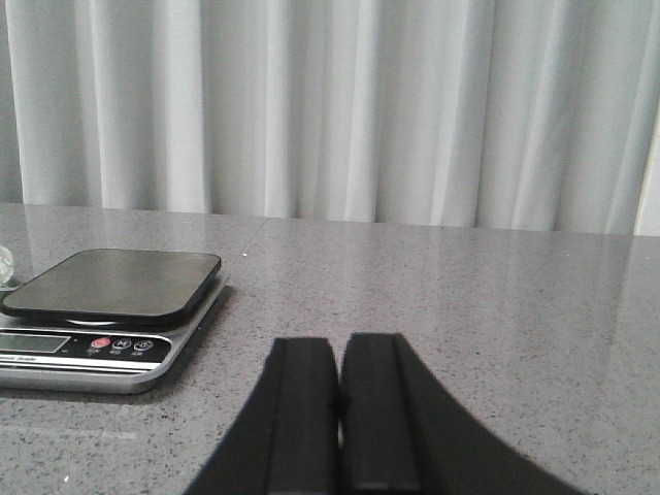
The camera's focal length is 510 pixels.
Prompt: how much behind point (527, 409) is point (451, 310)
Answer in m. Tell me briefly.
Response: Point (451, 310) sits 0.148 m further back.

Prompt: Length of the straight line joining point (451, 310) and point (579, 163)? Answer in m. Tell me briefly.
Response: They're about 0.444 m apart.

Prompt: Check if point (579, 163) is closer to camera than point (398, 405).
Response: No

